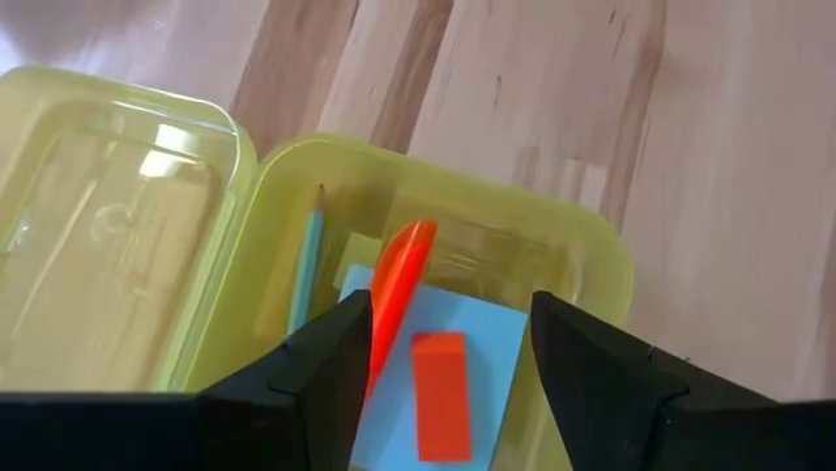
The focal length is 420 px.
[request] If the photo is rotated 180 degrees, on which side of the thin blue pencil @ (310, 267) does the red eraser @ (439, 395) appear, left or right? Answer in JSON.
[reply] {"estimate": "left"}
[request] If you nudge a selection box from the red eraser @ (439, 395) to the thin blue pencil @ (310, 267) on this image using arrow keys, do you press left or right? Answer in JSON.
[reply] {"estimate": "left"}
